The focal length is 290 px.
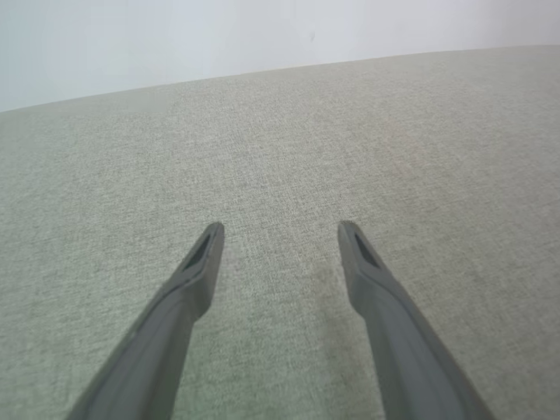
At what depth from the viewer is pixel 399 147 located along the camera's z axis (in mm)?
195

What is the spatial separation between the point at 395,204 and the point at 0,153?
29.7 cm

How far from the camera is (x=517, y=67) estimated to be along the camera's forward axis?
0.318 metres

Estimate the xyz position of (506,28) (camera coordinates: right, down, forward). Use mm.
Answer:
(486, -391, 592)

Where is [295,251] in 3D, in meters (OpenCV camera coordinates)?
(0.008, 0.020, 0.138)

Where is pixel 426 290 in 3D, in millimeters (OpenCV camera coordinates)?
(67, 37, 125)

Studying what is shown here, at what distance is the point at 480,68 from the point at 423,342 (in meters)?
0.368

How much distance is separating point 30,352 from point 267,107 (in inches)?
8.74

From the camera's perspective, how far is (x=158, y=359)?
0.060m

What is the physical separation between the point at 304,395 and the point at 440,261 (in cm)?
8.9

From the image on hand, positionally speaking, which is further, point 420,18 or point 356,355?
point 420,18

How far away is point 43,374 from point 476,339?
176 millimetres

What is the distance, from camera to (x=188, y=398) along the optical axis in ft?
0.324

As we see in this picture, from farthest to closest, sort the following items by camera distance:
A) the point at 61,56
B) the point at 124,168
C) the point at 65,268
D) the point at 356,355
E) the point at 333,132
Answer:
the point at 61,56, the point at 333,132, the point at 124,168, the point at 65,268, the point at 356,355

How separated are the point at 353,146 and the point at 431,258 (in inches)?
3.72

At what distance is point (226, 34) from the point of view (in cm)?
46.9

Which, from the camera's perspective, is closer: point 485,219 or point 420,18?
point 485,219

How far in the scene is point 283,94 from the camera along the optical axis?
265mm

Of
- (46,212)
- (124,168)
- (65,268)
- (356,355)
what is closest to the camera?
(356,355)

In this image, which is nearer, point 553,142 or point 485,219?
point 485,219

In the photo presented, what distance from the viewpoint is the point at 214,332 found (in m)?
0.113

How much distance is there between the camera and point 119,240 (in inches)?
5.66

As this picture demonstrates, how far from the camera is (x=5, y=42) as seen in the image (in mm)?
393
